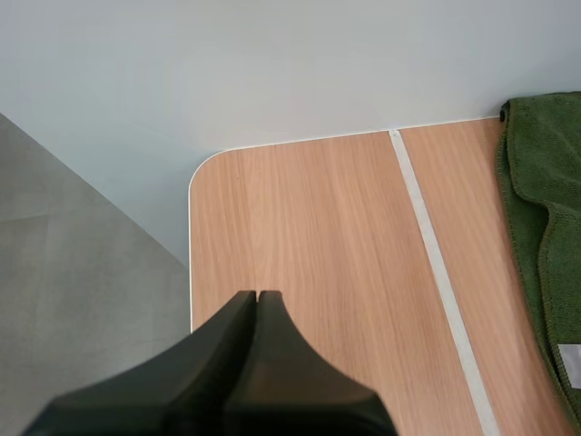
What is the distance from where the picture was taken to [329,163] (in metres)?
0.360

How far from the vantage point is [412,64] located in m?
0.292

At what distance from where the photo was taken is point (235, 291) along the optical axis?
0.309 meters

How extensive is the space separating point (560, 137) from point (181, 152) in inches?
15.27

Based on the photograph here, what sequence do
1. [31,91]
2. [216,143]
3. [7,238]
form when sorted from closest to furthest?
1. [31,91]
2. [216,143]
3. [7,238]

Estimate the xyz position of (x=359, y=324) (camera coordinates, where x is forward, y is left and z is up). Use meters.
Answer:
(0.294, -0.052, -0.091)

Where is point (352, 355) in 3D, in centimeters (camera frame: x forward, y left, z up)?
(28.5, -4.5, -11.3)

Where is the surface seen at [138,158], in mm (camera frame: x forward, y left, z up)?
(360, 162, 59)

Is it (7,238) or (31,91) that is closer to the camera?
(31,91)

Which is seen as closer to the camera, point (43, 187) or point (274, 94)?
point (274, 94)

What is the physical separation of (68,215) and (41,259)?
152 millimetres

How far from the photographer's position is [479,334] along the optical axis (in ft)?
0.943

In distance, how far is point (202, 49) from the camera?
24.9 centimetres

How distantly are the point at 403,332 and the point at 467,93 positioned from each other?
0.763 ft

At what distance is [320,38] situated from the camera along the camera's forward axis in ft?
0.837

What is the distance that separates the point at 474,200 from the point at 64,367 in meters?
1.089

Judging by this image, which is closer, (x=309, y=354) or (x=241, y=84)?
(x=309, y=354)

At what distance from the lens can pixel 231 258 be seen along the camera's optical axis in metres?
0.322

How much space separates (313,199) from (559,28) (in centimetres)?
24.1

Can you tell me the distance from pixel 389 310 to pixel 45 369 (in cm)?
104.8

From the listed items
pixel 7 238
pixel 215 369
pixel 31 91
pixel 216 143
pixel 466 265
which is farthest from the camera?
pixel 7 238

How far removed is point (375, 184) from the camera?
34.8 cm

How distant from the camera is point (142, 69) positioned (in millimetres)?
258
